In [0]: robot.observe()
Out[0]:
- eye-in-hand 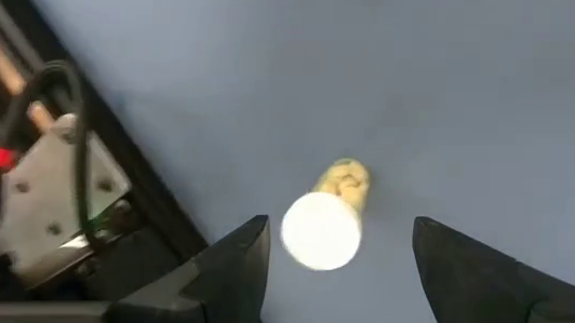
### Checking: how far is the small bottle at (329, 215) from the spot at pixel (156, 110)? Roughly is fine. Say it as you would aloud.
One hundred twenty-six millimetres

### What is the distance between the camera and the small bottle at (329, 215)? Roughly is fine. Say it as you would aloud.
One hundred thirteen millimetres

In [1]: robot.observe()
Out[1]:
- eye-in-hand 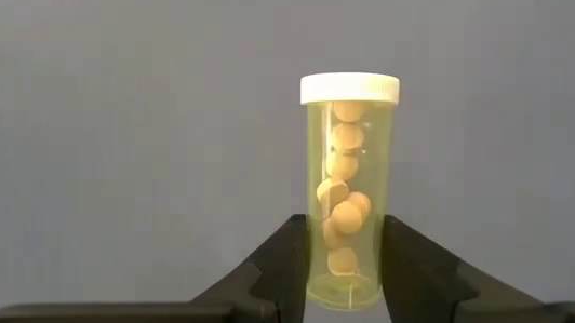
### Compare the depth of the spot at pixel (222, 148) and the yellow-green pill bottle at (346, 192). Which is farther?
The spot at pixel (222, 148)

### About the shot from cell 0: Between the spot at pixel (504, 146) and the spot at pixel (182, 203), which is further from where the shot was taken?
The spot at pixel (182, 203)

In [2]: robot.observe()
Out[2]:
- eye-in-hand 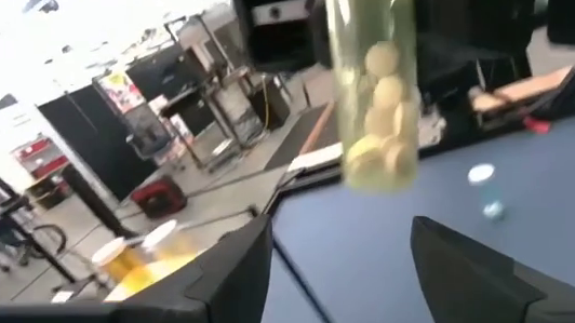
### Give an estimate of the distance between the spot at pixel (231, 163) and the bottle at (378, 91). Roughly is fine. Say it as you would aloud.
Four thousand one hundred eight millimetres

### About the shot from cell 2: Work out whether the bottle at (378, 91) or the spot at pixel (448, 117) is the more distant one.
The spot at pixel (448, 117)

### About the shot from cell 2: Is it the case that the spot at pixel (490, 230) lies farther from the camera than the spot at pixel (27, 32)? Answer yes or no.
No

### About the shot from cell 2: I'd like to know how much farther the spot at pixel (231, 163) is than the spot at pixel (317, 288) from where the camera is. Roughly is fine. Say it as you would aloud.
Three thousand seven hundred fifteen millimetres

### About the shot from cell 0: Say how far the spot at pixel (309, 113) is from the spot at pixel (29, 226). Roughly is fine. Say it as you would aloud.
One hundred fifty-seven millimetres

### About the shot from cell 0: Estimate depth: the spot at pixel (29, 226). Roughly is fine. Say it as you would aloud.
One hundred eighty-nine millimetres

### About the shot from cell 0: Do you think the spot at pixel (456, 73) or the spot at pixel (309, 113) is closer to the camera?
The spot at pixel (456, 73)

